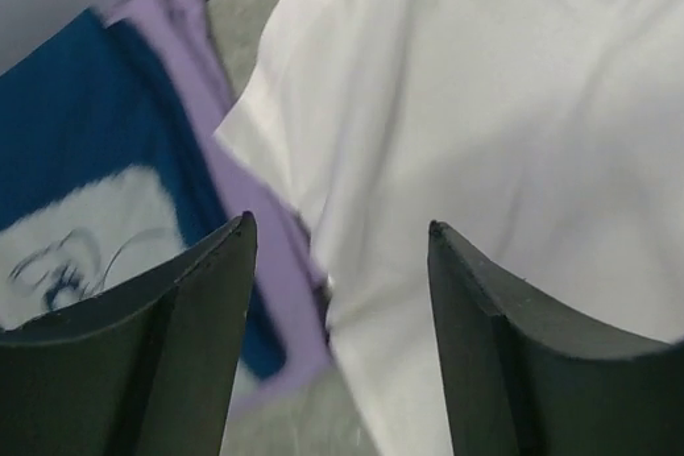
Relative to the gripper, the white cloth near [562, 100] is on the right.
Along the tool axis, the white cloth near [562, 100] sits beyond the tool tip by 12 cm.
